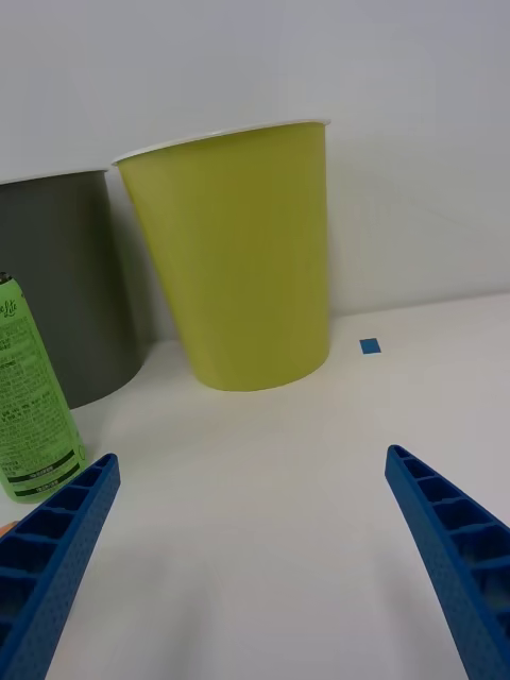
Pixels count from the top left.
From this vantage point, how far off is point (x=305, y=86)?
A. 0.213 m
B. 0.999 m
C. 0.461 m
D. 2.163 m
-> C
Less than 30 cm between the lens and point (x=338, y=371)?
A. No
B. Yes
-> A
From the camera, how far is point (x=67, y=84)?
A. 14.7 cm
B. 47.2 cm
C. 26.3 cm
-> B
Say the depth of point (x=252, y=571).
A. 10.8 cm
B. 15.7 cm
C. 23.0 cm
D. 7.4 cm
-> C
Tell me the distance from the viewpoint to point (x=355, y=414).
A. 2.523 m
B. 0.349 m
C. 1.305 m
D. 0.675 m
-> B
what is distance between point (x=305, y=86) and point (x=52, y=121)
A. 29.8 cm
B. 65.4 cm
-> A
